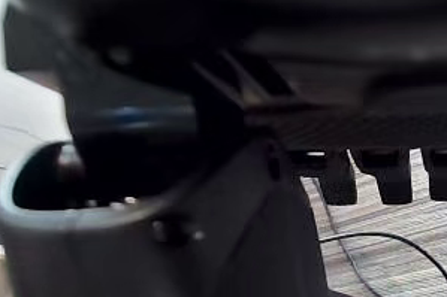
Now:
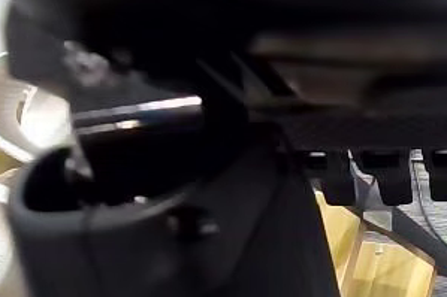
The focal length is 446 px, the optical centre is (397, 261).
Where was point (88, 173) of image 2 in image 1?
on the gripper
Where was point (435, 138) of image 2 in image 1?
on the gripper
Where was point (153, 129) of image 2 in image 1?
on the gripper
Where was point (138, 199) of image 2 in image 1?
on the gripper
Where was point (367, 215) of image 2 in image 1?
out of view
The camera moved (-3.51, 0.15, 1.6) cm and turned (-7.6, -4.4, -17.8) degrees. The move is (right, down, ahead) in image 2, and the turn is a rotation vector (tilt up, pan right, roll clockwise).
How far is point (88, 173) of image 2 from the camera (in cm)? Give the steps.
Match in image 1: it moves with the camera, so can't triangulate
Depth ≈ 4.4 cm
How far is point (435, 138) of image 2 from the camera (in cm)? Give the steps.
Match in image 1: it moves with the camera, so can't triangulate
Depth ≈ 6.6 cm
